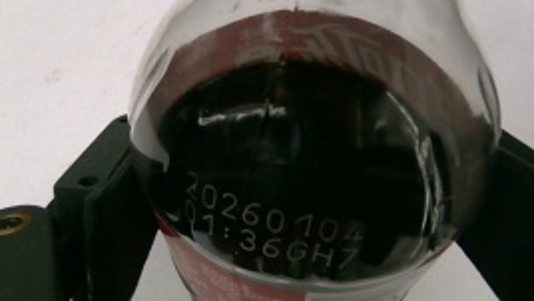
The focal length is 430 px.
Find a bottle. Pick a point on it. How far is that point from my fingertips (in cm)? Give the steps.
Where the fingertips would meet: at (286, 115), depth ≈ 10.8 cm
Bottle: at (315, 108), depth ≈ 6.7 cm
Ahead = object depth - fingertip depth = 6.7 - 10.8 = -4.1 cm
Right of the fingertips ≈ 0.3 cm
Down from the fingertips ≈ 0.1 cm
Total distance = √(ahead² + right² + down²) = √((-4.1)² + 0.3² + 0.1²) = 4.1 cm
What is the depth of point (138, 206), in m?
0.090
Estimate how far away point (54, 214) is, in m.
0.077
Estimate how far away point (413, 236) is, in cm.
7.3
